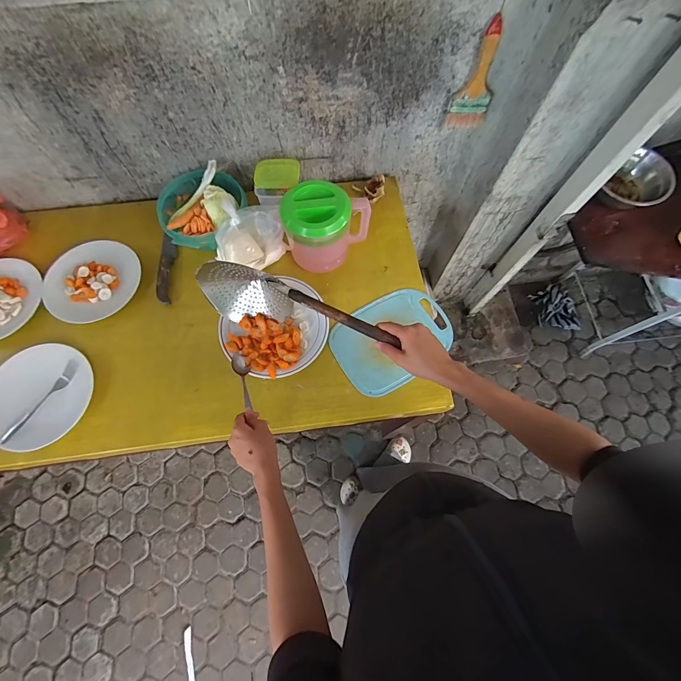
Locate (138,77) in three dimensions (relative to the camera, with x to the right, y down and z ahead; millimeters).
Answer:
(-367, -476, 600)

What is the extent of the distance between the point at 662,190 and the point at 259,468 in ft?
4.008

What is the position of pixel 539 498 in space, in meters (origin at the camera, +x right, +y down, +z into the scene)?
(0.811, 0.645, 1.349)

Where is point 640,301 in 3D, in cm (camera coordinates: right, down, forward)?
(146.6, -19.2, 161.6)

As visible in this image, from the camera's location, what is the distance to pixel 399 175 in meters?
0.910

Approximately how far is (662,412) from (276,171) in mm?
1946

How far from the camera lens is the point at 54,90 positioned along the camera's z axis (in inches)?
23.67

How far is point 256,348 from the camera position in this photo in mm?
678

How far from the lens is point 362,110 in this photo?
0.720m

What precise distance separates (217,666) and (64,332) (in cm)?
127.7

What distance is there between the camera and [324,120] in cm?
72.7

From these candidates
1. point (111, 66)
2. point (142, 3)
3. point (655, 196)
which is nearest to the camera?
point (142, 3)

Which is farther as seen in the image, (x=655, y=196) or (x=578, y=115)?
(x=655, y=196)

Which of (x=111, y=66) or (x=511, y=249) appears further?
(x=511, y=249)

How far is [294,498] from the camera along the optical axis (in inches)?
53.04

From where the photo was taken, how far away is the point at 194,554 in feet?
4.183

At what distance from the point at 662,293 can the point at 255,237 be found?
1445mm

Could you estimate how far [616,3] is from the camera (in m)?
0.499

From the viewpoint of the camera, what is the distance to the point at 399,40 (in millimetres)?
605

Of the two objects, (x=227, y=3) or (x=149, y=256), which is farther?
(x=149, y=256)

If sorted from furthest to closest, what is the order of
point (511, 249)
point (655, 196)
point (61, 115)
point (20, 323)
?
point (511, 249), point (655, 196), point (20, 323), point (61, 115)

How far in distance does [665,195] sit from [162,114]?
123.6cm

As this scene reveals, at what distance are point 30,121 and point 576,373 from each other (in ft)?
6.695
